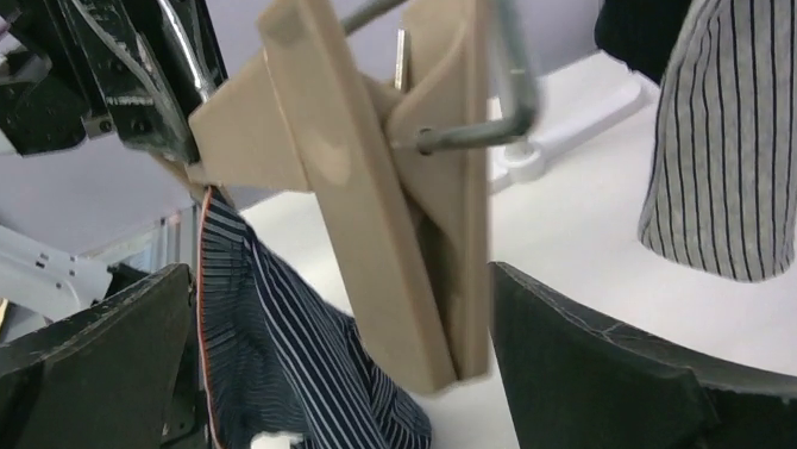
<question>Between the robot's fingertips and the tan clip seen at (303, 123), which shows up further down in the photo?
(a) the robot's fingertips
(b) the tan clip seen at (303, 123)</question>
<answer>(a)</answer>
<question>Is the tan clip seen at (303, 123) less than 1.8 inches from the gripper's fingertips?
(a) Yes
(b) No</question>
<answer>(b)</answer>
